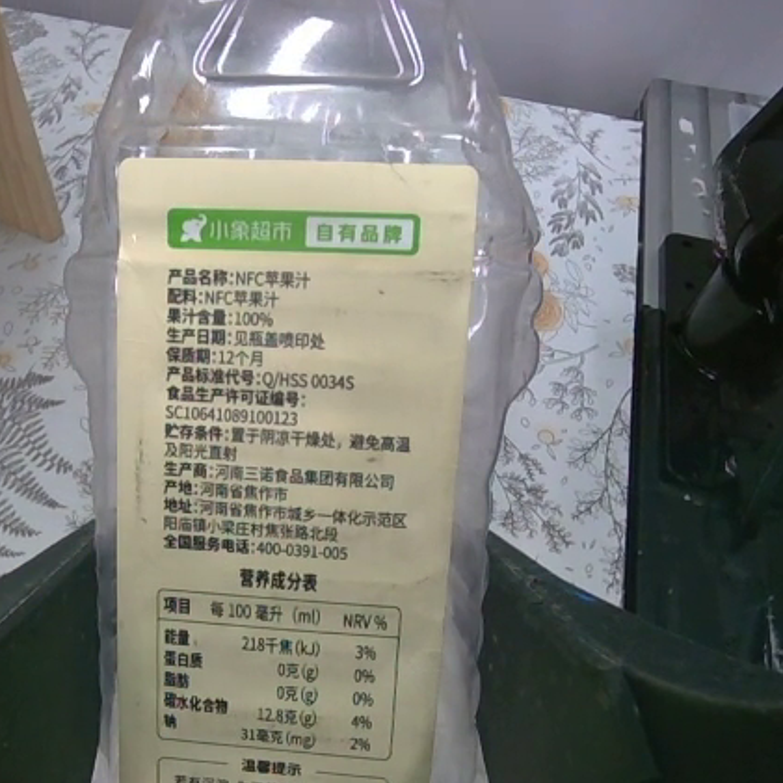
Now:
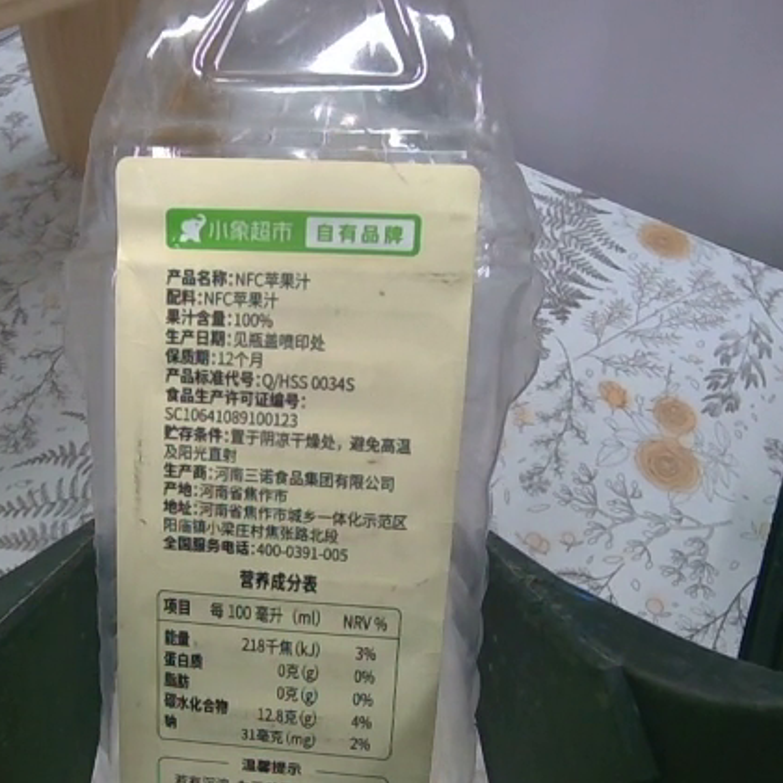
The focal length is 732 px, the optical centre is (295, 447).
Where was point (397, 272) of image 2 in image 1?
moved
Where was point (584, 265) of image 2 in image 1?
hidden
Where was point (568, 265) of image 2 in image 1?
hidden
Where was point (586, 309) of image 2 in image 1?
hidden
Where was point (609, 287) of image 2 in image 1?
hidden
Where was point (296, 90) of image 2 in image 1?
moved
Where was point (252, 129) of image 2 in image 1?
moved
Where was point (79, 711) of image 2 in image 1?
on the gripper
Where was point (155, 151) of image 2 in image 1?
moved
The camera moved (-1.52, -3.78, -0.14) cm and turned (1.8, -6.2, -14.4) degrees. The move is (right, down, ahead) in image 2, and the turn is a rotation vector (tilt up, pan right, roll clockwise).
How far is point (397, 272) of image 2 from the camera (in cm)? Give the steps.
Same point in image 1: it moved, so can't triangulate
Estimated depth ≈ 10.1 cm
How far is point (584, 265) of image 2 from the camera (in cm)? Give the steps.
Same point in image 1: hidden, so can't triangulate
Estimated depth ≈ 53.3 cm
